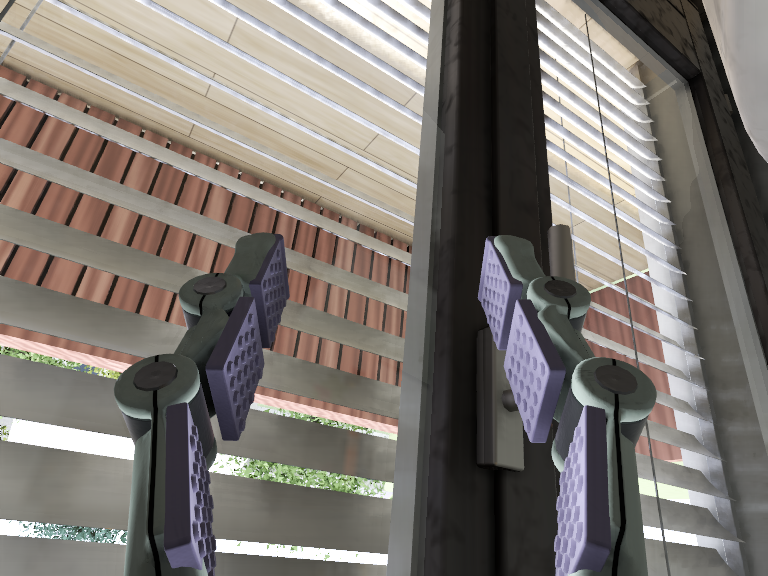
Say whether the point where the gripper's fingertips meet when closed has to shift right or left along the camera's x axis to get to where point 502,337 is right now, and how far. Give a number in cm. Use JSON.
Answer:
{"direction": "right", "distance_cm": 3.2}

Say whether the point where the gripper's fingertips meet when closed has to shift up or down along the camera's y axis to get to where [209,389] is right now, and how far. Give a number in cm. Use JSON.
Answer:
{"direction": "down", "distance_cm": 2.1}

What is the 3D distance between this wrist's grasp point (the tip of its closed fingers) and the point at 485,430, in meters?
0.22

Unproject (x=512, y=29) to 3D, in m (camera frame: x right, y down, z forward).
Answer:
(0.145, -0.292, 0.554)

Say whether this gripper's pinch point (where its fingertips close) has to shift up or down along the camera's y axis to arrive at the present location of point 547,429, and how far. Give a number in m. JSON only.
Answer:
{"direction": "down", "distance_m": 0.029}

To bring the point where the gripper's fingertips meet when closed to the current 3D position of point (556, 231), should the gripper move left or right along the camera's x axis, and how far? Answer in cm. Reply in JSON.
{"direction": "right", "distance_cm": 12.1}

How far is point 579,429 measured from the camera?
0.290ft

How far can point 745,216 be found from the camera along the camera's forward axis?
32.09 inches

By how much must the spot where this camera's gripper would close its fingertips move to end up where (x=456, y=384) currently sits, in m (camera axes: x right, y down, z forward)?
(0.051, 0.066, 0.205)

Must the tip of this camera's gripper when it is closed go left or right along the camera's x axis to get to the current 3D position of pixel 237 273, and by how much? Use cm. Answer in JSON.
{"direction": "left", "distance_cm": 3.8}

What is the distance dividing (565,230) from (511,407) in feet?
0.42

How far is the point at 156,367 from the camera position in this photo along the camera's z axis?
0.309 feet

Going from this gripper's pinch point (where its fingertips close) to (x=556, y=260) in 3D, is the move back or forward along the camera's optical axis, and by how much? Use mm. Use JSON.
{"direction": "forward", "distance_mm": 195}

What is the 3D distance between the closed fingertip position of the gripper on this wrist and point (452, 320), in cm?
23.2

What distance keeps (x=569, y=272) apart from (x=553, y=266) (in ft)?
0.04

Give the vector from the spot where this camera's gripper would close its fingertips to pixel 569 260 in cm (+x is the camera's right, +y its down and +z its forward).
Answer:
(12.6, -2.0, 19.3)

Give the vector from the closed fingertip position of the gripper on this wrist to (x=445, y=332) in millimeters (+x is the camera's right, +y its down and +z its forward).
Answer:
(45, 31, 224)

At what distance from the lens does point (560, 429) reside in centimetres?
10.2

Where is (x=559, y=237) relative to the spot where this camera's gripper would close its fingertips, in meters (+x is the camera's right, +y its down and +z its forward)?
(0.122, -0.037, 0.201)

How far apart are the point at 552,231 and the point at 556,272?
0.03 meters
